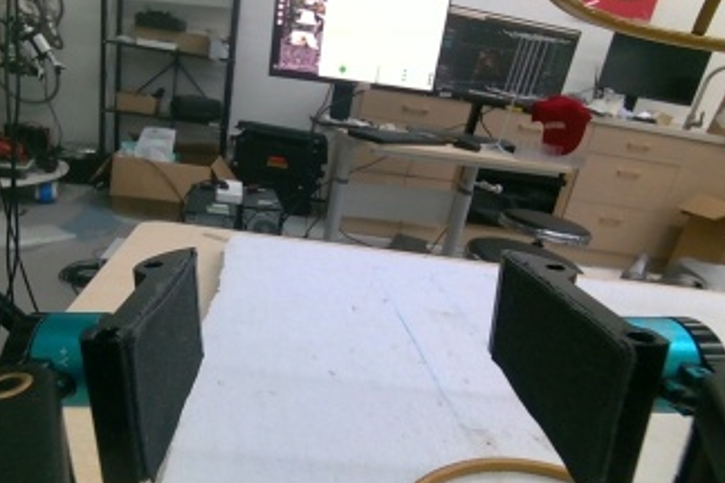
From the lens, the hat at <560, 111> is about 1669 millimetres away.
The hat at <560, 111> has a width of 197 millimetres.
